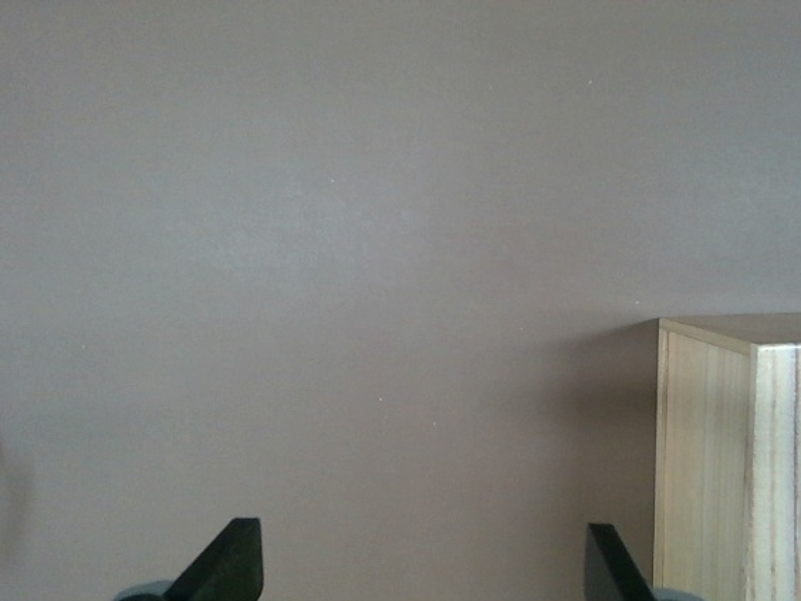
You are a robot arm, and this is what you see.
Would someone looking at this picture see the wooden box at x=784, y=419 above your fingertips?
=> yes
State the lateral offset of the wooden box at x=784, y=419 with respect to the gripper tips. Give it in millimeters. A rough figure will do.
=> 247 millimeters right
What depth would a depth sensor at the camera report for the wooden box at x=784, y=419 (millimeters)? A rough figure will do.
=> 398 millimeters
